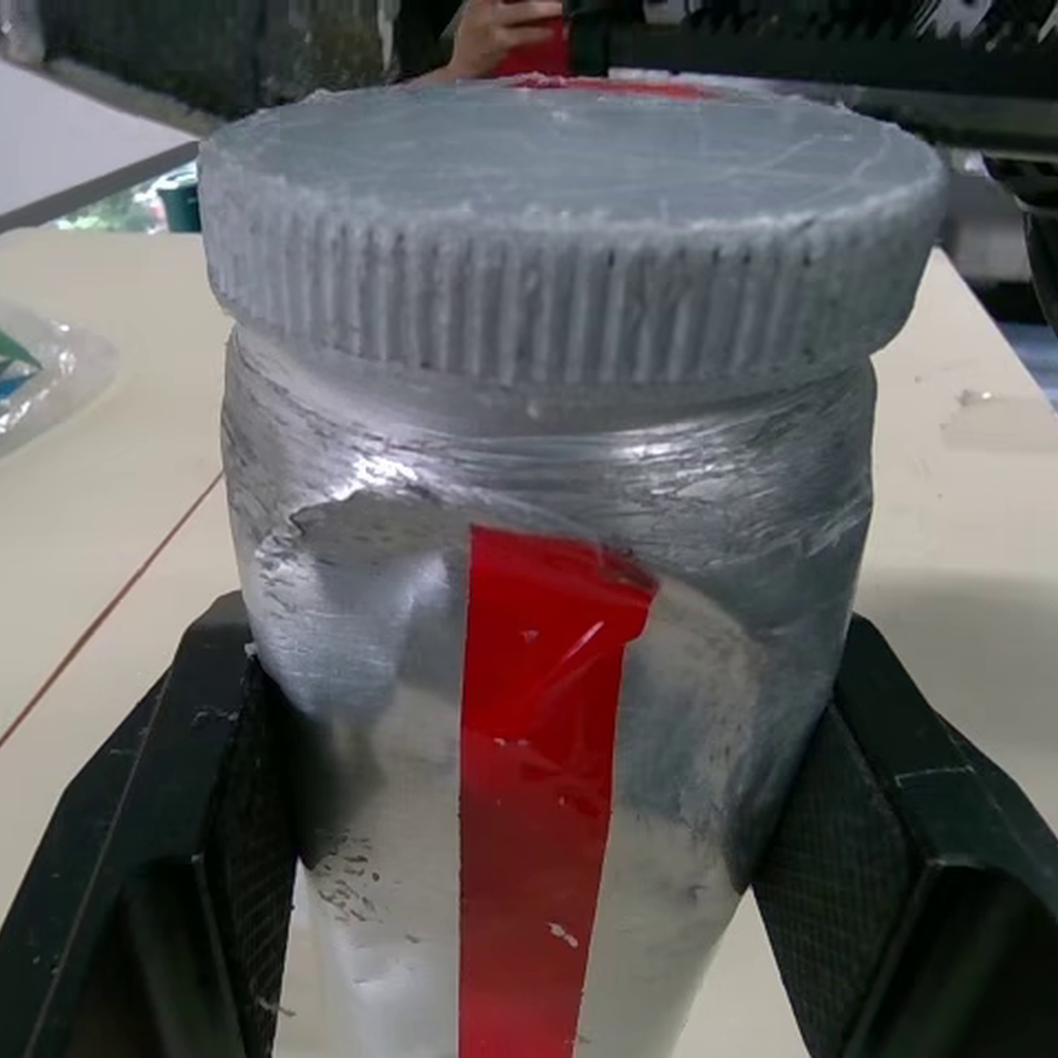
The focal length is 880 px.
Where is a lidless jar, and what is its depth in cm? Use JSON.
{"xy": [549, 391], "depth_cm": 5.1}
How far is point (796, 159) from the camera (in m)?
0.058
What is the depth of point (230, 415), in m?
0.065
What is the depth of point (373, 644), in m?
0.062
